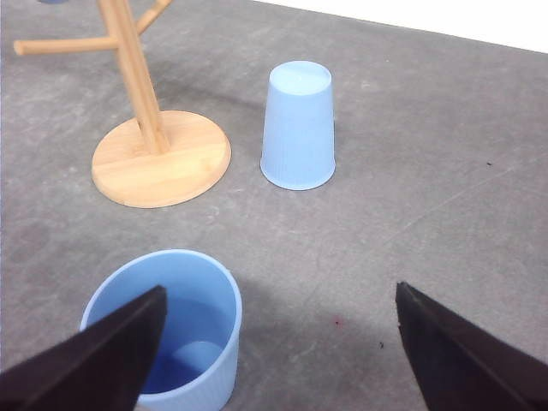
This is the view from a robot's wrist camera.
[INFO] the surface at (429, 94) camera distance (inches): 20
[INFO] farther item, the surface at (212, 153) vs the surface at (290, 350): surface at (212, 153)
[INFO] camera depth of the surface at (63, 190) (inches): 16
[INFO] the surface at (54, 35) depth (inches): 25
